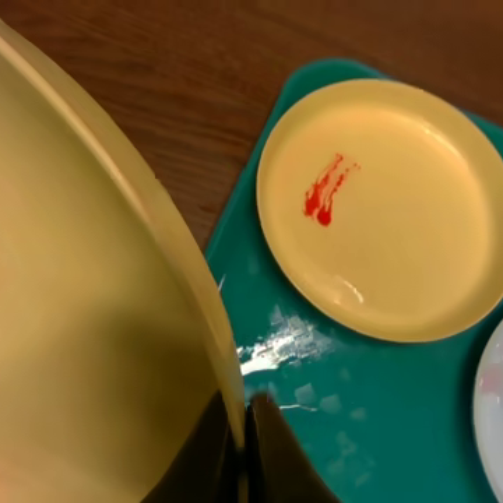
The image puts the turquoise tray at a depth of 0.283 meters.
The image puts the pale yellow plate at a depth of 0.320 meters.
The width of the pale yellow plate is 0.189 meters.
